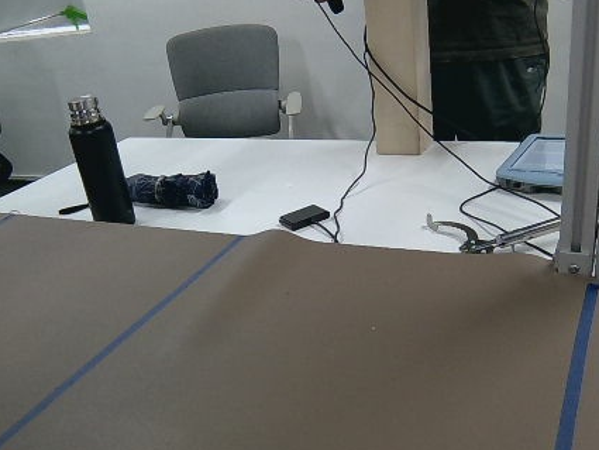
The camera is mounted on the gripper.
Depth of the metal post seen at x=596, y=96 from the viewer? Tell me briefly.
About 53.1 cm from the camera.
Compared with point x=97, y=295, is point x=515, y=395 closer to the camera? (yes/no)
Yes
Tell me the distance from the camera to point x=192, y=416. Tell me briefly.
Roughly 49.7 cm from the viewpoint.
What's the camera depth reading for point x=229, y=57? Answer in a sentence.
I'd say 258.7 cm.
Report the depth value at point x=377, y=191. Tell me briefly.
115.3 cm, roughly.
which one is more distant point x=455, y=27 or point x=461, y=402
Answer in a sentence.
Point x=455, y=27 is farther.
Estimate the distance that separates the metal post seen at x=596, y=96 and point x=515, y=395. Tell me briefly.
roughly 25.2 cm
